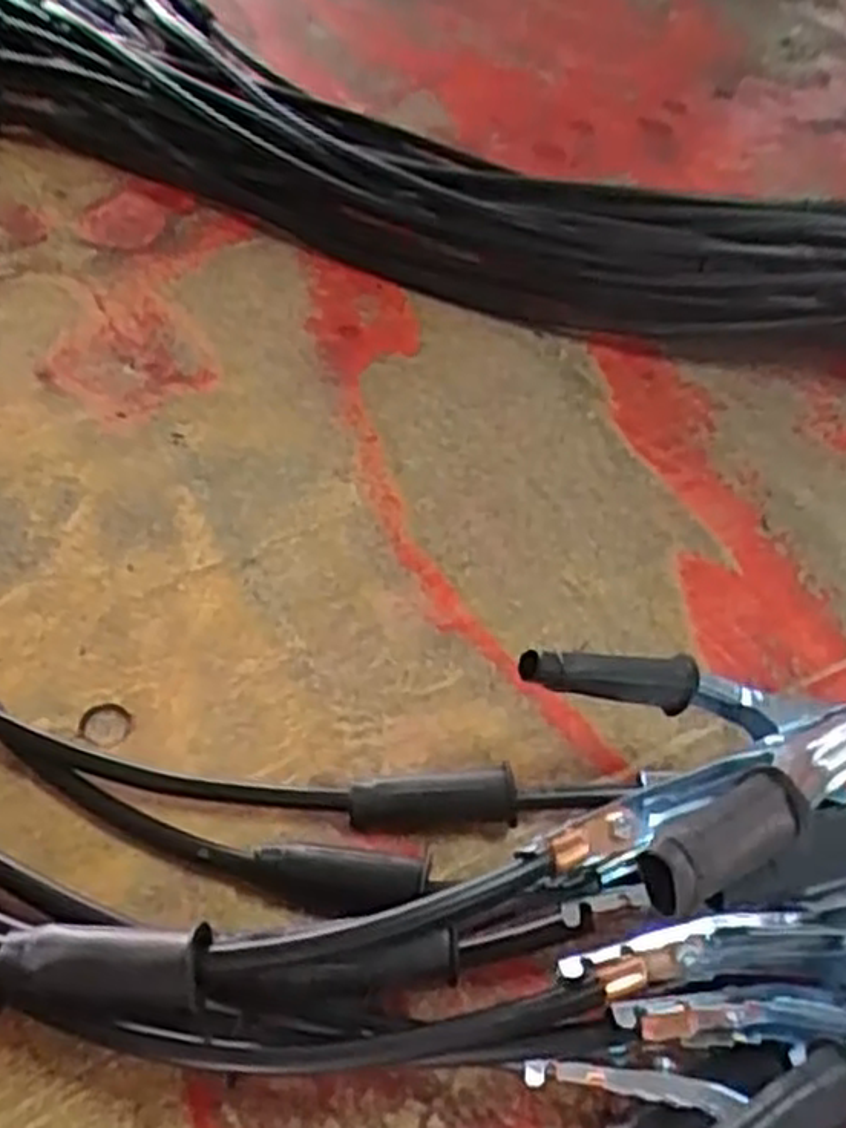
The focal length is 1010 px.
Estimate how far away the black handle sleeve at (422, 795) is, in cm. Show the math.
Opposite edges: (348, 812), (517, 793)
Actual size ≈ 6.4 cm
Apparent size = √((517 - 348)² + (812 - 793)²) = 170 px
Depth = focal length · actual size / apparent size = 1010 · 6.4 / 170 = 38.0 cm
